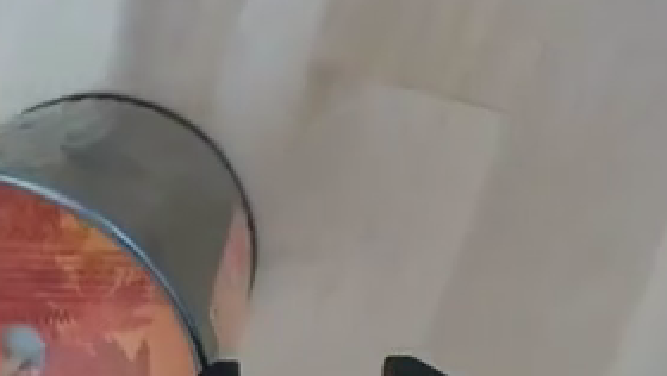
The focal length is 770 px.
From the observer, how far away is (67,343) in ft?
0.403

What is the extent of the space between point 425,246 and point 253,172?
0.151ft

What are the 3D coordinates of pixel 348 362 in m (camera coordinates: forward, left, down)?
(0.202, -0.004, 0.046)

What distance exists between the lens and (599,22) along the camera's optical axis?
18.2 centimetres

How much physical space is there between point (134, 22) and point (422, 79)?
69mm

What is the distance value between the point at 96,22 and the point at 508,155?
0.102 meters

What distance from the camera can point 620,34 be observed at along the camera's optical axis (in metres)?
0.183

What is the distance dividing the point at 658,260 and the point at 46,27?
15.8 cm

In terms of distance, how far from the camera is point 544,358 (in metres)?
0.202

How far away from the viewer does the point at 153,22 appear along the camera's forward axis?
18.1 cm

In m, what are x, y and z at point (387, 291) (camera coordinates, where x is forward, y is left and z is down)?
(0.197, -0.013, 0.026)

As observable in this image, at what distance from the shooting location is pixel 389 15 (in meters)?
0.181

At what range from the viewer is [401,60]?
184 millimetres

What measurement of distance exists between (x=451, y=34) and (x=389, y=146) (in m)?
0.029

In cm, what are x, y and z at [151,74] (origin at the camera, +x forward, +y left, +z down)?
(18.4, 4.4, -2.7)

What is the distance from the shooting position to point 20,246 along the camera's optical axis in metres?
0.119

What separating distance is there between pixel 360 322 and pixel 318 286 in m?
0.015

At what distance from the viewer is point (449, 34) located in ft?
0.599
